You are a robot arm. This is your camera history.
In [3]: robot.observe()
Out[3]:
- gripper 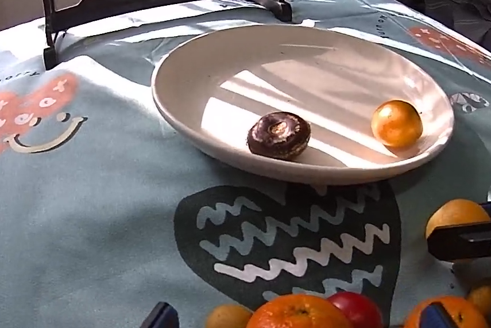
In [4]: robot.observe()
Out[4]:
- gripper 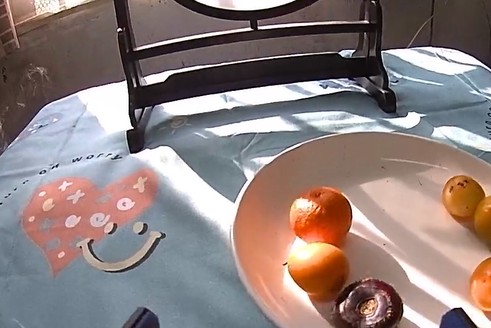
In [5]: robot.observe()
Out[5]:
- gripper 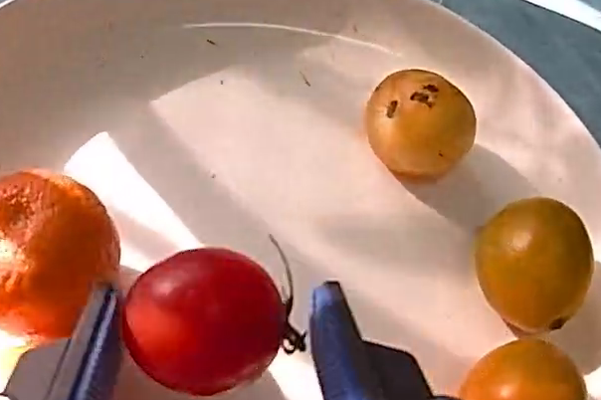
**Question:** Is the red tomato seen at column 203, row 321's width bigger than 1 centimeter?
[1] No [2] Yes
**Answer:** [2] Yes

